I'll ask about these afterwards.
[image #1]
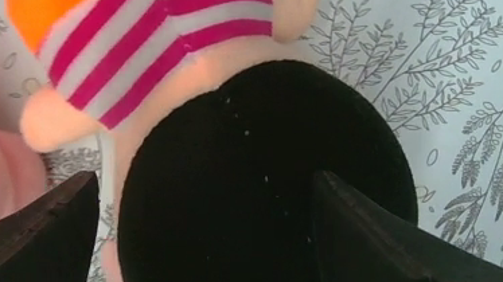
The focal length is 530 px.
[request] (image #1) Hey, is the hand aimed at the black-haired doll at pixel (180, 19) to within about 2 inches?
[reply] Yes
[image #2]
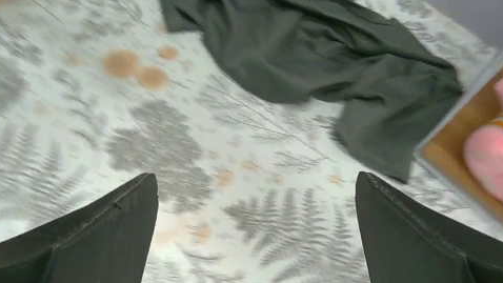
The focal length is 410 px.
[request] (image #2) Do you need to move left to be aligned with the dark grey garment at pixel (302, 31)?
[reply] No
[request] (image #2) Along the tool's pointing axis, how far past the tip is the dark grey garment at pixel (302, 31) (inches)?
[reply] Depth-wise, along the approach, the dark grey garment at pixel (302, 31) lies in front of the fingers by 13 inches.
